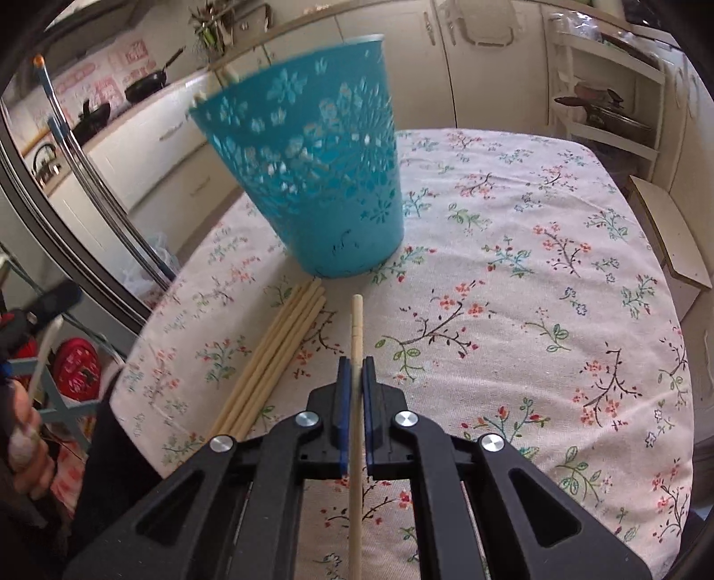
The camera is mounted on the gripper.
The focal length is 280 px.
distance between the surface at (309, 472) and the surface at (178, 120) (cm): 139.1
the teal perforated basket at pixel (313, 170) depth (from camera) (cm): 13.5
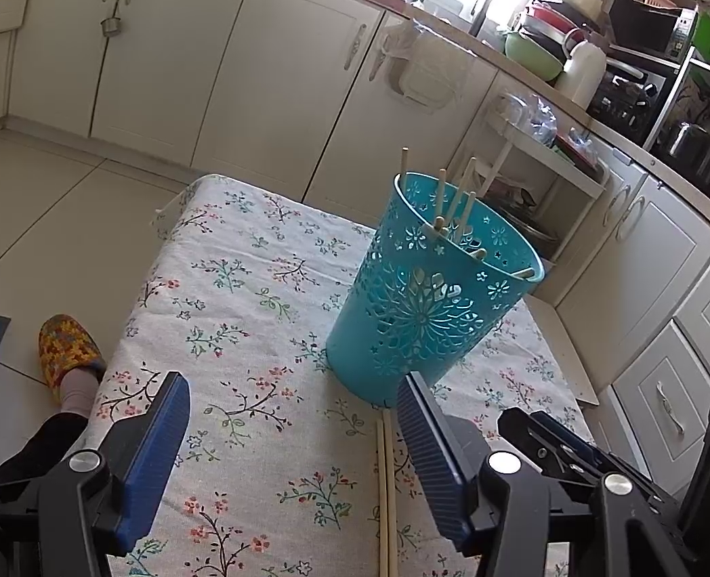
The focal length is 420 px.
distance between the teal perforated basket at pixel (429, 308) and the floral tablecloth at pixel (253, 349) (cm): 14.3
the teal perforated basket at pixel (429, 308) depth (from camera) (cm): 27.1
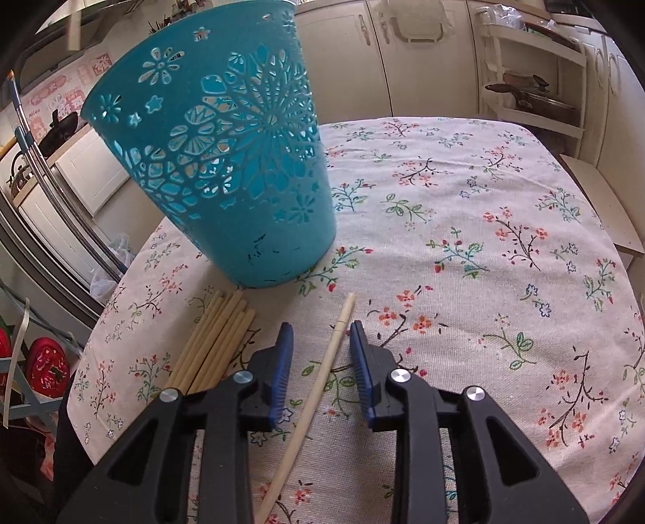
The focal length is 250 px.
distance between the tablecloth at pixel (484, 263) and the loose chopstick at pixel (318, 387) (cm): 12.1
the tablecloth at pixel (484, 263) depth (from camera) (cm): 13.0
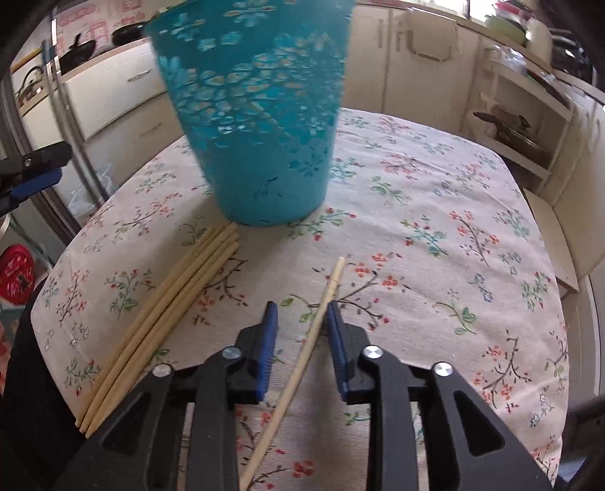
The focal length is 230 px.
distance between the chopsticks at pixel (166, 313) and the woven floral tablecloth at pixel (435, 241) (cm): 19.5
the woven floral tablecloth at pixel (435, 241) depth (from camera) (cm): 15.7
